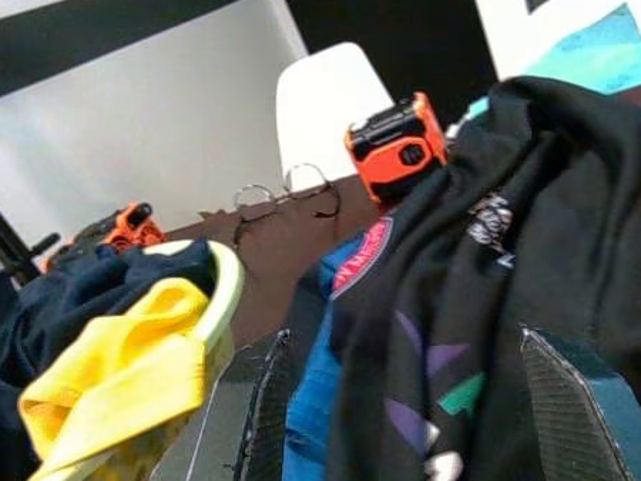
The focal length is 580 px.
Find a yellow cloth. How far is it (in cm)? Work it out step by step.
Pixel: (130, 376)
Opposite edges: (21, 416), (192, 337)
Size in pixels = √((192 − 21)² + (416 − 337)²) = 188 px
Physical size ≈ 8.0 cm
Depth = focal length × physical size / size in pixels = 580 × 8.0 / 188 = 24.7 cm
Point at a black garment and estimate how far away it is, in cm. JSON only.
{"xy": [547, 228], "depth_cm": 20.1}
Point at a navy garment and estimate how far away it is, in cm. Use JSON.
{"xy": [309, 406], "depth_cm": 22.9}
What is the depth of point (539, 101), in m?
0.257
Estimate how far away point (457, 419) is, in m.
0.166
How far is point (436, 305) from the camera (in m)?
0.194
